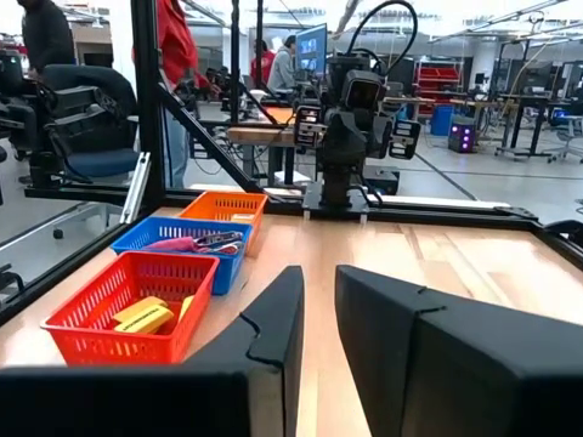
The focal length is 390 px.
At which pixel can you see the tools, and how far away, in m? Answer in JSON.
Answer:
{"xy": [185, 243], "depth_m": 0.491}

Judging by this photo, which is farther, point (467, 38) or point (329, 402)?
point (467, 38)

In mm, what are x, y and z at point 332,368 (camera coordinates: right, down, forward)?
(37, 137, 361)

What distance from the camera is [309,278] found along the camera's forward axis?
522 millimetres

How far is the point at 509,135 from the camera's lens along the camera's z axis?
552.6cm

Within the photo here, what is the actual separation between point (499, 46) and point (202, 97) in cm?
419.8

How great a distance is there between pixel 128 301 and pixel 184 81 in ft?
5.928

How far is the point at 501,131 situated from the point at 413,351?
6.391 metres

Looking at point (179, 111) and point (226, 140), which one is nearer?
point (179, 111)

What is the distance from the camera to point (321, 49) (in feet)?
10.519

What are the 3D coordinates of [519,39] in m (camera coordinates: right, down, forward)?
(2.640, -2.077, 4.575)

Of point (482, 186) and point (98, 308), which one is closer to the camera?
point (98, 308)

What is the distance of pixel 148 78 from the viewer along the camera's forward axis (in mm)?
708

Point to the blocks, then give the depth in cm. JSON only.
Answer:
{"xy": [142, 318], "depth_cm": 37.9}

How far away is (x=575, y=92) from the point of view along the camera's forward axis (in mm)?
4728

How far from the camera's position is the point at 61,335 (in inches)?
12.09

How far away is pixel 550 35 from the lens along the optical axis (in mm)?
4443

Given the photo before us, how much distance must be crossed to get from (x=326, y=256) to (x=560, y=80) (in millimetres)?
5429

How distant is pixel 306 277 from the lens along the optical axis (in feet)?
1.724
